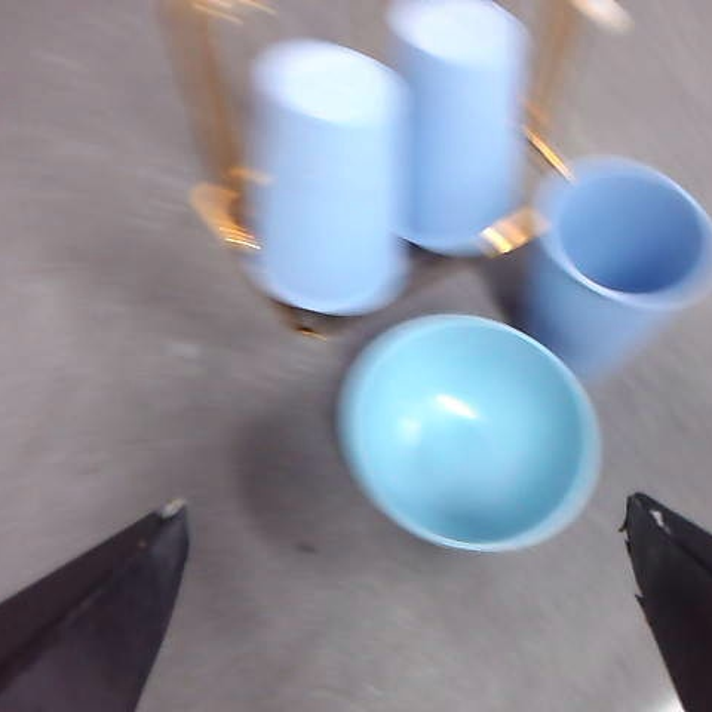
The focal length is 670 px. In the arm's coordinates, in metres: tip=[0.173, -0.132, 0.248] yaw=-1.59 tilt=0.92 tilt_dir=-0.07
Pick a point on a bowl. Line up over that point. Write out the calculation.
Bowl: at (467, 429)
Going straight down, the gripper lands at: (385, 683)
Offset right in the picture: about 0.044 m
Offset up in the picture: about 0.124 m
Picture right, in the arm's axes = (cos(yaw), sin(yaw)) = (cos(-1.59), sin(-1.59)) = (-0.019, -1.000)
Picture up, in the arm's axes = (-sin(yaw), cos(yaw)) = (1.000, -0.019)
Move = offset right * picture right + offset up * picture up = 0.044 * (-0.019, -1.000) + 0.124 * (1.000, -0.019) = (0.123, -0.046) m
Goal = tip + move = (0.173, -0.132) + (0.123, -0.046) = (0.296, -0.178) m
Distance to move = sqrt(0.123^2 + (-0.046)^2) = 0.131 m
Already lined up (within 0.02 m)? 0.131 >= 0.02, so no
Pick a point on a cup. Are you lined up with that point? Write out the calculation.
Cup: at (626, 255)
Going straight down, the gripper lands at: (385, 683)
Offset right in the picture: about 0.127 m
Offset up in the picture: about 0.202 m
Picture right, in the arm's axes = (cos(yaw), sin(yaw)) = (cos(-1.59), sin(-1.59)) = (-0.019, -1.000)
Picture up, in the arm's axes = (-sin(yaw), cos(yaw)) = (1.000, -0.019)
Move = offset right * picture right + offset up * picture up = 0.127 * (-0.019, -1.000) + 0.202 * (1.000, -0.019) = (0.200, -0.131) m
Goal = tip + move = (0.173, -0.132) + (0.200, -0.131) = (0.373, -0.263) m
Distance to move = sqrt(0.200^2 + (-0.131)^2) = 0.239 m
Lined up (within 0.02 m)? 0.239 >= 0.02, so no
